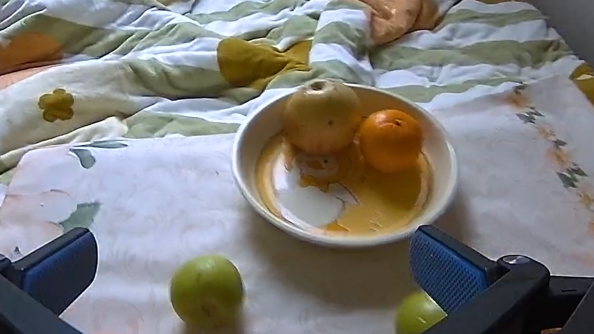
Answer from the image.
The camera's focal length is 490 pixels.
Which way should the gripper drift, left or right, to steer clear of the orange at column 388, row 137?
Left.
Suppose the arm on whichever side of the frame is closer handles the orange at column 388, row 137. Is that the left-side arm?
No.
